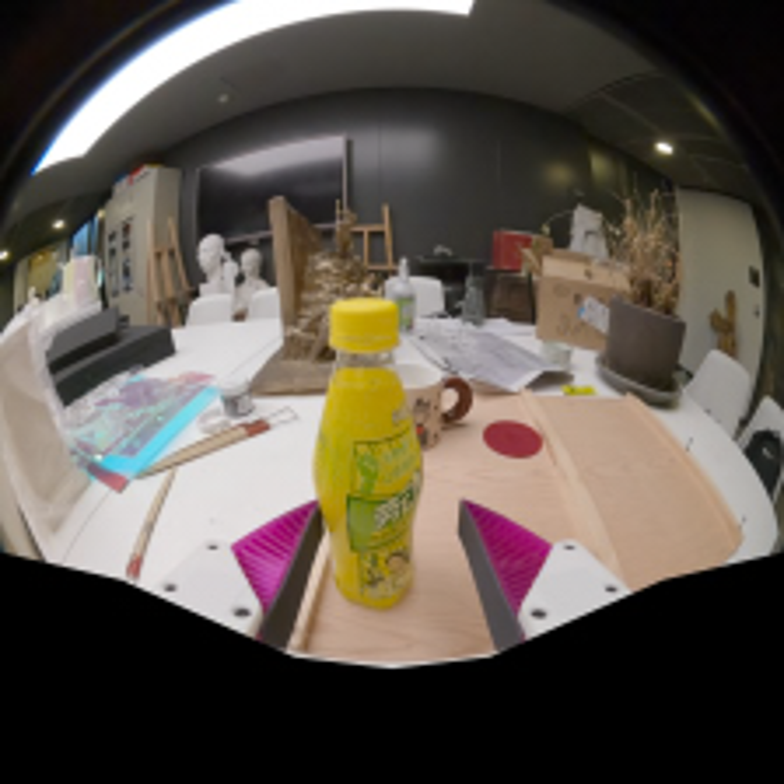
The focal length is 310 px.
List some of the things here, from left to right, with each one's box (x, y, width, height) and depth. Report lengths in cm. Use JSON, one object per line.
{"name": "paintbrush", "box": [136, 410, 162, 70], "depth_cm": 42.9}
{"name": "wooden easel", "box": [147, 217, 49, 109], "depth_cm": 213.4}
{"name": "white chair", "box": [186, 294, 45, 32], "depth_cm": 163.1}
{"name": "white plaster bust", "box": [196, 234, 42, 60], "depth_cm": 200.8}
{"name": "small glass jar", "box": [217, 378, 35, 42], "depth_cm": 47.2}
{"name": "white plaster bust", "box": [234, 248, 36, 64], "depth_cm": 217.7}
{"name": "white chair", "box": [245, 287, 35, 35], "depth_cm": 149.5}
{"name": "wooden board", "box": [270, 196, 52, 140], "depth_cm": 60.5}
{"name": "wooden board", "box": [298, 392, 444, 273], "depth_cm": 32.5}
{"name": "yellow plastic bottle", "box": [315, 298, 109, 311], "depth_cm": 14.1}
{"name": "white chair", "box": [385, 276, 59, 42], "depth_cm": 177.9}
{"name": "red round coaster", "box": [483, 420, 59, 38], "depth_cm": 41.9}
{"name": "cardboard box", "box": [494, 231, 59, 42], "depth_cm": 188.2}
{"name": "cardboard box", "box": [536, 252, 94, 98], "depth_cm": 78.8}

